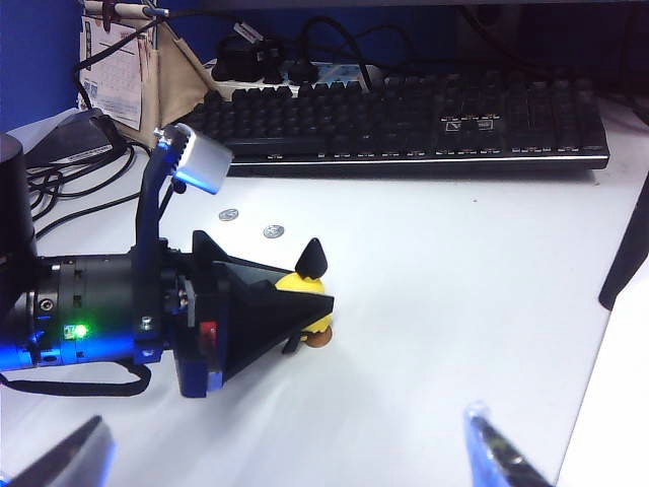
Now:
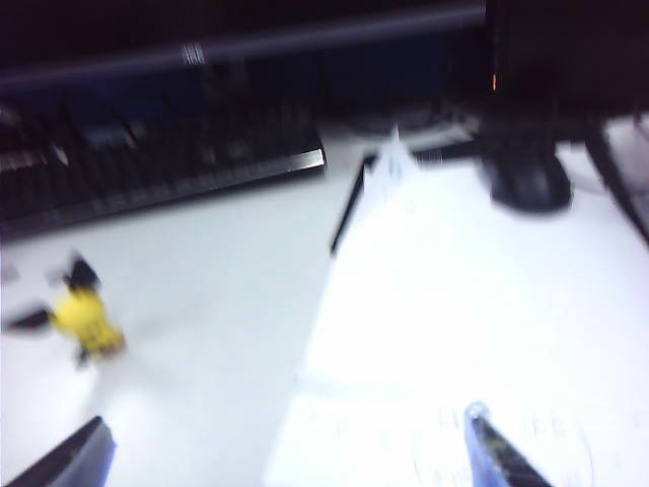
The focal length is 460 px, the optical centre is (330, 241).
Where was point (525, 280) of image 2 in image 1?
out of view
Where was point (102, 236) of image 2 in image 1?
[319, 188]
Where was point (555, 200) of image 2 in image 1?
out of view
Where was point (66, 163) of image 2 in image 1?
[295, 96]
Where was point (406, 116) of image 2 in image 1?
out of view
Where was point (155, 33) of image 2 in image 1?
out of view
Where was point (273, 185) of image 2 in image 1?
[520, 171]
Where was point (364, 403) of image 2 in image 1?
out of view
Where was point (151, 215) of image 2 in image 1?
[371, 175]
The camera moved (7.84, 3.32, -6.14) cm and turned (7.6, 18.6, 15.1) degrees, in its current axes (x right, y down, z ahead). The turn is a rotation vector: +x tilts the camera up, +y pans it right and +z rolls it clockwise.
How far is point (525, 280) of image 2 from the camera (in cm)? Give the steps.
Same point in image 1: out of view, so can't triangulate
Depth ≈ 33.3 cm
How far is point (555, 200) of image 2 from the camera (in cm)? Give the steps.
Same point in image 1: out of view, so can't triangulate
Depth ≈ 38.3 cm
